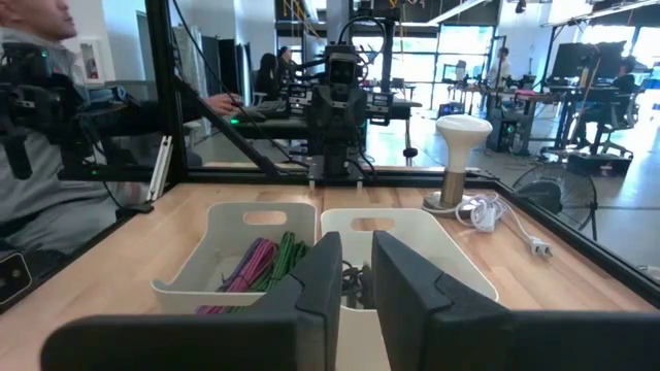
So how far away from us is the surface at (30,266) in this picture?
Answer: I'd estimate 0.397 metres.
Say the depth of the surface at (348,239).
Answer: It's about 0.448 metres away.
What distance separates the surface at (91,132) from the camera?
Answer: The camera is 0.748 metres from the surface at (91,132).
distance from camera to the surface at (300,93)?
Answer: The surface at (300,93) sits about 0.585 metres away.
